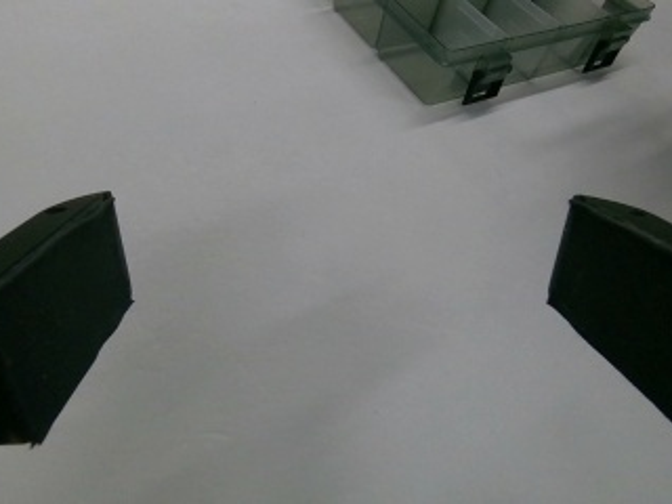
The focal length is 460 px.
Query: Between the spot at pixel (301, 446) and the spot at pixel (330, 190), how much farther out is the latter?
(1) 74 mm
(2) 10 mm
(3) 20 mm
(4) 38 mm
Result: (1) 74 mm
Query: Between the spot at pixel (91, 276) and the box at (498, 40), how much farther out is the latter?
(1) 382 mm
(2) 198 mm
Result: (2) 198 mm
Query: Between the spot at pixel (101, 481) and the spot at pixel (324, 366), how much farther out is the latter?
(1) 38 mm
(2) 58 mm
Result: (1) 38 mm
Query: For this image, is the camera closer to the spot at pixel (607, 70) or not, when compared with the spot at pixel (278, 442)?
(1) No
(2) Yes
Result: (1) No
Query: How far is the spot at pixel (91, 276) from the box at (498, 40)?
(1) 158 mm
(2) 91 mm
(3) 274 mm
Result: (3) 274 mm
